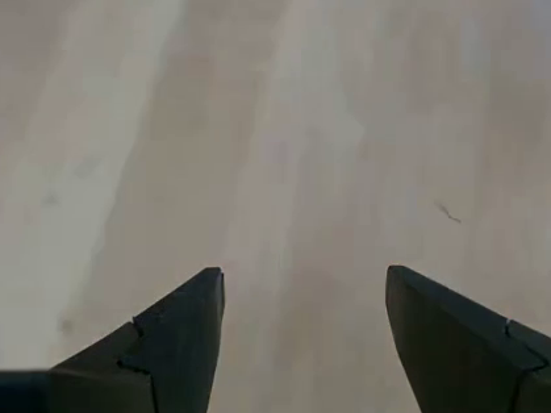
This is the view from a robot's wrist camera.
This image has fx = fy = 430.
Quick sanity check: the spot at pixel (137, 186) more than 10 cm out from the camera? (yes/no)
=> yes
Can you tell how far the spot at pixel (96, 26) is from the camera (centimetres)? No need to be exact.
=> 19 cm
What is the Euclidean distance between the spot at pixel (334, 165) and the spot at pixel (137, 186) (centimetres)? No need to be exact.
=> 8 cm
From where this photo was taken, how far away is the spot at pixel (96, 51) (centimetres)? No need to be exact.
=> 18 cm
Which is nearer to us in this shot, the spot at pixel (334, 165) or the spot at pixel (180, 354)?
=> the spot at pixel (180, 354)
